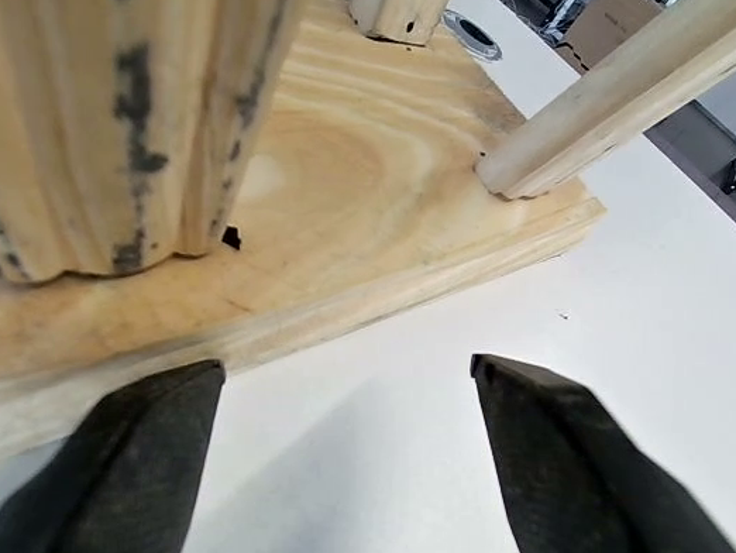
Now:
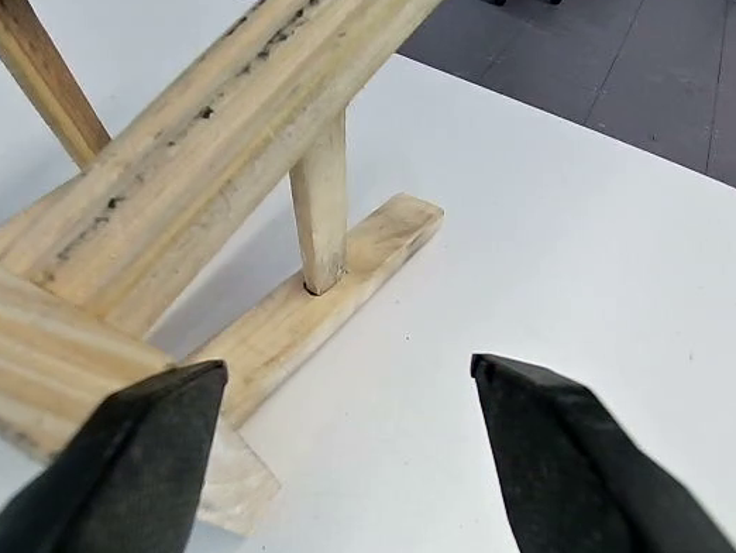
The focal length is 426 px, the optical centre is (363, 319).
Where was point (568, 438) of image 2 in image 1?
on the gripper
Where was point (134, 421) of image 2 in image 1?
on the gripper
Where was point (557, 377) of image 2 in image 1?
on the gripper
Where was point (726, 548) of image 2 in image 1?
on the gripper
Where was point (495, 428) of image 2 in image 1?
on the gripper
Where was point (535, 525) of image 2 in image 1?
on the gripper
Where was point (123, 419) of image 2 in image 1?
on the gripper
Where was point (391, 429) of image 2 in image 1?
hidden
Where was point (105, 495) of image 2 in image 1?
on the gripper
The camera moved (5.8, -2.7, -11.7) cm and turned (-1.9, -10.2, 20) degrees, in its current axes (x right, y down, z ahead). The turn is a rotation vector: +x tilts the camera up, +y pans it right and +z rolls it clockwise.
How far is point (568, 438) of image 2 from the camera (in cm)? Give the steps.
Match in image 1: it moves with the camera, so can't triangulate
Depth ≈ 6.5 cm
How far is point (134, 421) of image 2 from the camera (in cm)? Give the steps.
Match in image 1: it moves with the camera, so can't triangulate
Depth ≈ 6.6 cm
